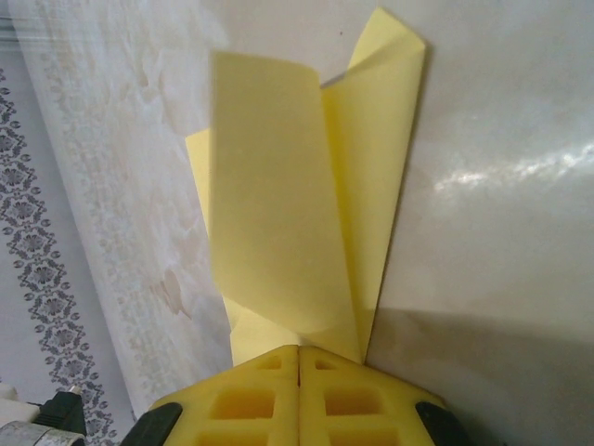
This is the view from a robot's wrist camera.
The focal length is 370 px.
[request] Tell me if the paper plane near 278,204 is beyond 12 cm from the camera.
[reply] nope
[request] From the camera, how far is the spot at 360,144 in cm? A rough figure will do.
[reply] 6 cm
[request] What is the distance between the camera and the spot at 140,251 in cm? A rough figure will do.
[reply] 24 cm
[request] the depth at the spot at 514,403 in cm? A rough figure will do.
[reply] 5 cm
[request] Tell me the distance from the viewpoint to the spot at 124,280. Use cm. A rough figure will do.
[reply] 33 cm
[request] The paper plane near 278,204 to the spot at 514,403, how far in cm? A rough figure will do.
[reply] 5 cm
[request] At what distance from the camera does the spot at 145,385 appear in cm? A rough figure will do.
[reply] 41 cm
